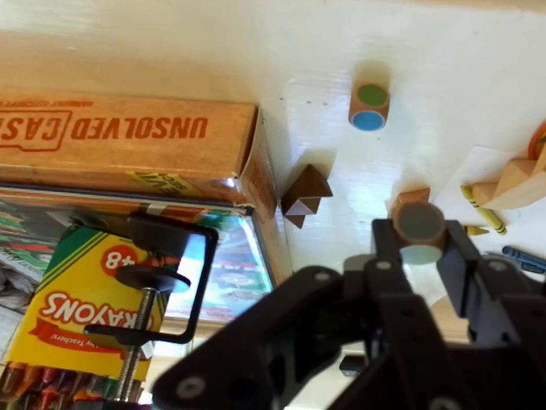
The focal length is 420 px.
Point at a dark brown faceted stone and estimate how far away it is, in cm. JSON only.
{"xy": [308, 195], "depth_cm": 30.1}
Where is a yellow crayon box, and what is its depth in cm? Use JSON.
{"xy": [74, 306], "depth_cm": 25.5}
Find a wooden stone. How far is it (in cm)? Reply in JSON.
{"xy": [419, 222], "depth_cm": 15.9}
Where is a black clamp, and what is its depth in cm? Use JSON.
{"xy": [209, 265], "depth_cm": 25.7}
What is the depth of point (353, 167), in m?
0.30
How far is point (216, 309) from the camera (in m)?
0.43
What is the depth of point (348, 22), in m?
0.20
